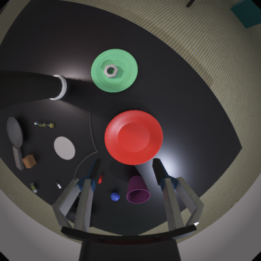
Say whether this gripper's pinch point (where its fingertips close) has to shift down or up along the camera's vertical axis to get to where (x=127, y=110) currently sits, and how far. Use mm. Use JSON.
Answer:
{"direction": "up", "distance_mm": 111}

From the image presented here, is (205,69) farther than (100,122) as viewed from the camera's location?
Yes

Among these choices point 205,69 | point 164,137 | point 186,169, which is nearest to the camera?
point 164,137

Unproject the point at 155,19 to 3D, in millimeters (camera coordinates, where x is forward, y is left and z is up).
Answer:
(678, -252, 1105)

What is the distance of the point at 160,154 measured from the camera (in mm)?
404

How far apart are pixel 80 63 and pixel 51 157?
0.410m

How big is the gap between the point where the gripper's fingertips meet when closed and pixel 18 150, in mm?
634

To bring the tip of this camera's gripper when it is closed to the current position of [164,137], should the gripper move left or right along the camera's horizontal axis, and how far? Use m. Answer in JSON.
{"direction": "right", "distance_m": 0.126}

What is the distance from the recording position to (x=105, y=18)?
247 millimetres

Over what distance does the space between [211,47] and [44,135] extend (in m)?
1.631

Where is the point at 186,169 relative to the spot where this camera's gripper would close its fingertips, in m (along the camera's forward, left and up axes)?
(0.288, -0.259, -0.134)

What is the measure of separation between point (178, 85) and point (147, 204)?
583 millimetres

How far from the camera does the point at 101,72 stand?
1.019 ft

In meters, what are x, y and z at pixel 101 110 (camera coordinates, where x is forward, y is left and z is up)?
(0.351, 0.096, 0.067)

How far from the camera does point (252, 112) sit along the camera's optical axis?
97.9cm

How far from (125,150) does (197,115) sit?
303 mm

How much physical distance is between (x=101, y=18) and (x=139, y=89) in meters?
0.326

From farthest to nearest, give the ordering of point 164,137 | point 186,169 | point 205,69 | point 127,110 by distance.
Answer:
1. point 205,69
2. point 186,169
3. point 164,137
4. point 127,110

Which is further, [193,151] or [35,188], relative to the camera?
[35,188]

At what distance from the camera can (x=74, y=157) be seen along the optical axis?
40.0 centimetres

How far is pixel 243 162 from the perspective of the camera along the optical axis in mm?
1255

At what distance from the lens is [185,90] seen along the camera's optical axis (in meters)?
0.337

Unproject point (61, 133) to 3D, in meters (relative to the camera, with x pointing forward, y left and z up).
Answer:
(0.369, 0.264, -0.010)

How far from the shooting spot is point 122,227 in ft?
1.915

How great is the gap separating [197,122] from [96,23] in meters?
0.538

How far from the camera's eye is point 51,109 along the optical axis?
34.1cm
